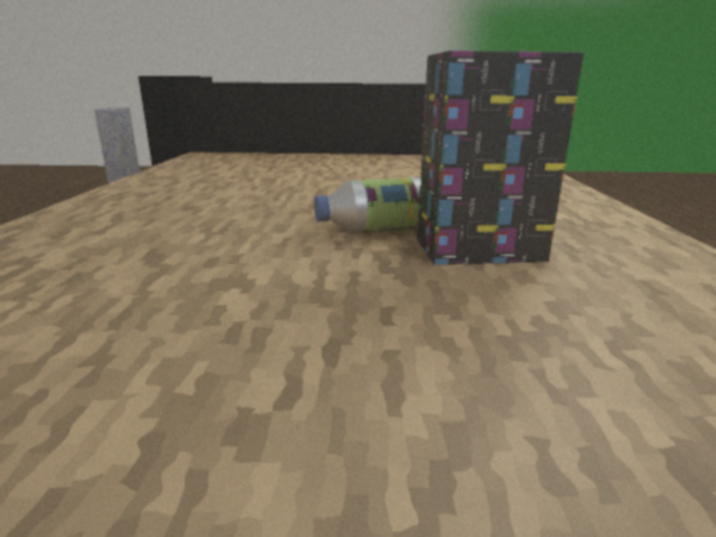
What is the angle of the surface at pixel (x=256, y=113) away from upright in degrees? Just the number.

0

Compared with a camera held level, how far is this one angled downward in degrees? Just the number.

22

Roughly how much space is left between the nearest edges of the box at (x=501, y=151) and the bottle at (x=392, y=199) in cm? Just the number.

2

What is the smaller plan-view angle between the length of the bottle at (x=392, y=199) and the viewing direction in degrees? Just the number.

74

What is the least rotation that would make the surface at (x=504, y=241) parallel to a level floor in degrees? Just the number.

90

